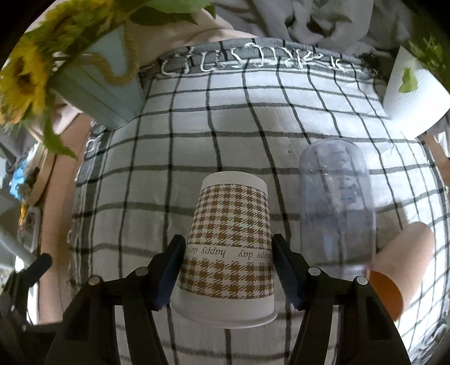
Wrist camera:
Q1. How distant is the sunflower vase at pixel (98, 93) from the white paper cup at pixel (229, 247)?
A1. Around 0.257 m.

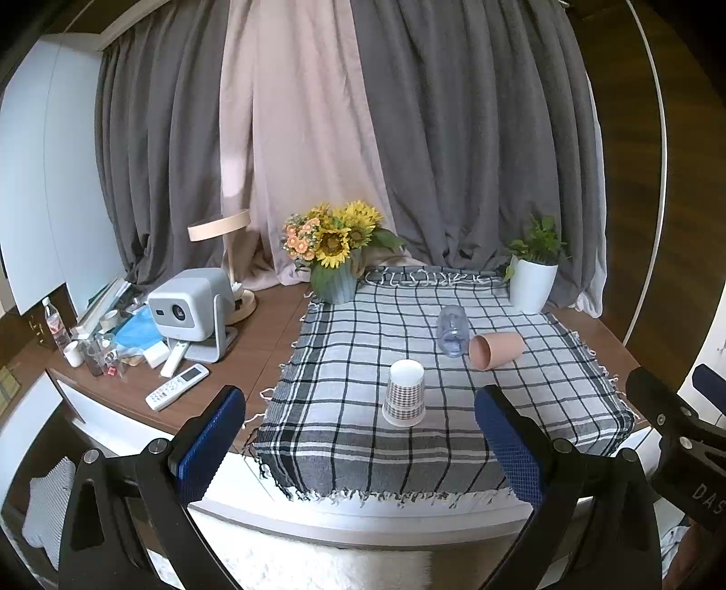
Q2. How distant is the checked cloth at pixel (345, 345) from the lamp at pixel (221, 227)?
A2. Around 0.412 m.

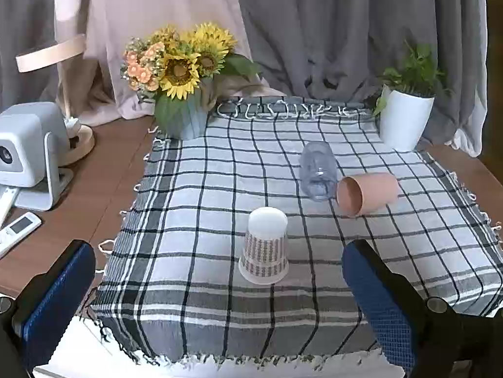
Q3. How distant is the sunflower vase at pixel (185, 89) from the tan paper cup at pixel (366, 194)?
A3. Around 0.391 m.

